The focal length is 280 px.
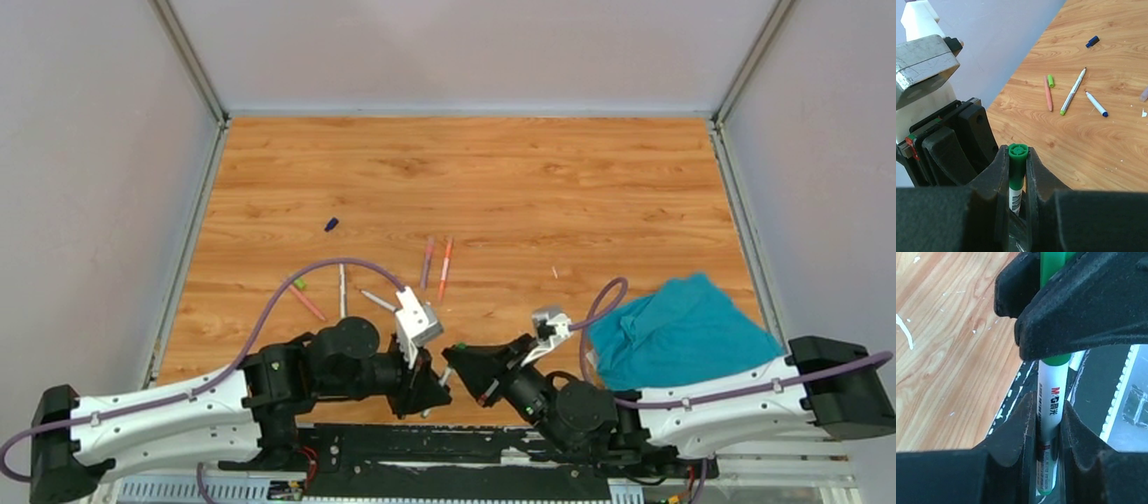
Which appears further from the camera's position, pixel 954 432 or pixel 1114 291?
pixel 954 432

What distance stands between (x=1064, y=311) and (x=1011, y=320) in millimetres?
232

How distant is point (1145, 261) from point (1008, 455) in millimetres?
62

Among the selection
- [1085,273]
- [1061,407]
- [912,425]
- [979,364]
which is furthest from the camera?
[979,364]

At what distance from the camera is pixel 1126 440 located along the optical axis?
32.6 cm

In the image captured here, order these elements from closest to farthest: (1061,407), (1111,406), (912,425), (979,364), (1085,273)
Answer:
(1085,273)
(1061,407)
(912,425)
(979,364)
(1111,406)

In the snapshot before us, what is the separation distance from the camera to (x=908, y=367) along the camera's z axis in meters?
0.257

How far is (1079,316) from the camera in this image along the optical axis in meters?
0.073

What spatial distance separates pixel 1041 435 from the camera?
0.407 feet

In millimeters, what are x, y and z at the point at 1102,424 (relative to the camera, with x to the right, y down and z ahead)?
(93, 54, 317)

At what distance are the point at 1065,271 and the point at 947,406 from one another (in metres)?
0.216

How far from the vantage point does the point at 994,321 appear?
0.290 metres

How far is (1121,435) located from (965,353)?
0.201 metres

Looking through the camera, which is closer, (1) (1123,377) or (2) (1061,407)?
(2) (1061,407)

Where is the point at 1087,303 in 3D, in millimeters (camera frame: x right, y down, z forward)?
(17, -20, 71)

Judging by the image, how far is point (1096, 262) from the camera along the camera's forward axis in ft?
0.215

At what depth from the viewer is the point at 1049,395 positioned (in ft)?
0.372

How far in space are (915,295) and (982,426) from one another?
0.138 meters

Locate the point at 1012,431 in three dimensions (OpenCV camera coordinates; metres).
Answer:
(-0.003, 0.018, 0.095)

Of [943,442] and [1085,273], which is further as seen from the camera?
[943,442]

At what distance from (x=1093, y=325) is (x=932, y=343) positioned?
216 millimetres

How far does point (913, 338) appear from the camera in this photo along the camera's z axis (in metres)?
0.261

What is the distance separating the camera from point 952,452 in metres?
0.037
